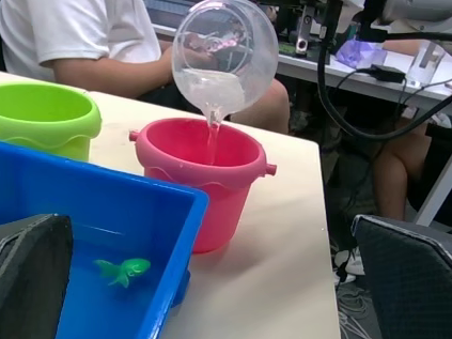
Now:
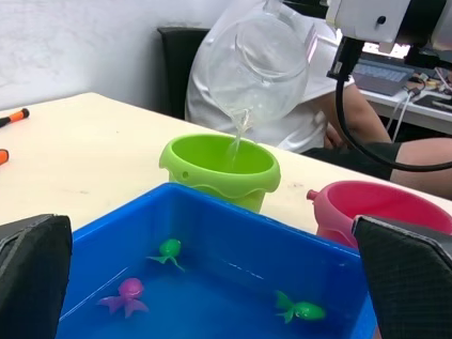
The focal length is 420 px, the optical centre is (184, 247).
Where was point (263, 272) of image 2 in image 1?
[92, 219]
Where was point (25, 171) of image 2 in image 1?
out of view
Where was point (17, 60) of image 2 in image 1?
out of view
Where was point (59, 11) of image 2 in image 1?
out of view
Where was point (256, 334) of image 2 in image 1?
[93, 281]
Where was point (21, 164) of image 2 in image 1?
out of view
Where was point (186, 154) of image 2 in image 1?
out of view
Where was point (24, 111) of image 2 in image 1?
out of view
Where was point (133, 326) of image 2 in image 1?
out of view
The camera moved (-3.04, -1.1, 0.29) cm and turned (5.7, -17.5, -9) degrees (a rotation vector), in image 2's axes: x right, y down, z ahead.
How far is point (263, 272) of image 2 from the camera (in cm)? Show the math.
In image 1: (92, 219)
Lens distortion: small
Without the rotation = (92, 219) rotated by (-5.7, 17.5, 9) degrees = (224, 257)
Disparity in x = 224 - 263 = -39 px
Pixels from centre = 224 - 184 = 40 px
Depth = (focal length * move right - pixels from centre * move ahead) / disparity = (420 * (-3.04) - 40 * 0.29) / (-39) = (-1276.8 - 11.6) / (-39) = -1288.4 / (-39) = 33.0 cm
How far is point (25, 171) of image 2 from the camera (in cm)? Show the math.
In image 1: out of view, so can't triangulate
Estimated depth: about 52.6 cm
